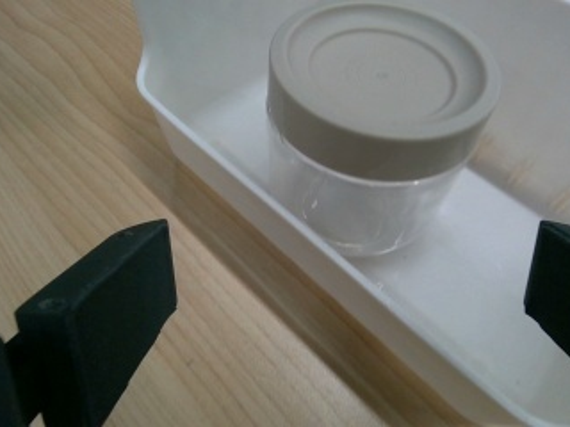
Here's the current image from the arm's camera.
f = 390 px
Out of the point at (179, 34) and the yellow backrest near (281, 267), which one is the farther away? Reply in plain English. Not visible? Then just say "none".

none

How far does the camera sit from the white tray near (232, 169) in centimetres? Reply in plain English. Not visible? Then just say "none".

Approximately 15.3cm.

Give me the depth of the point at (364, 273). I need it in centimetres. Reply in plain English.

I'd say 18.1cm.

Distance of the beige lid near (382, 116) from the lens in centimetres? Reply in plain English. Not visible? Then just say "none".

Around 12.2cm.

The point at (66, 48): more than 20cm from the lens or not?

Yes

